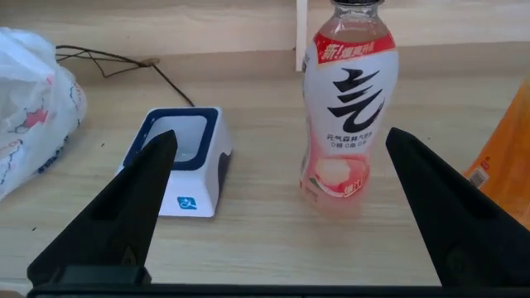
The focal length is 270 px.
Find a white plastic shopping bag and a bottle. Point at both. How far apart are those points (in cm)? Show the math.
White plastic shopping bag: pixel (43, 100), depth: about 36.5 cm
Bottle: pixel (350, 65), depth: about 15.9 cm
Difference in the image plane: about 35.3 cm
Depth difference = 36.5 - 15.9 = 20.6 cm
Straight-line distance = sqrt(difference in the image plane^2 + depth difference^2) = sqrt(35.3^2 + 20.6^2) = 40.9 cm
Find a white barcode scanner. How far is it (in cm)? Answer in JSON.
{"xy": [197, 124], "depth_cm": 29.4}
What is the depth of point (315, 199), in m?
0.25
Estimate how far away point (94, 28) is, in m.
0.58
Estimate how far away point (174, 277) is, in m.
0.24
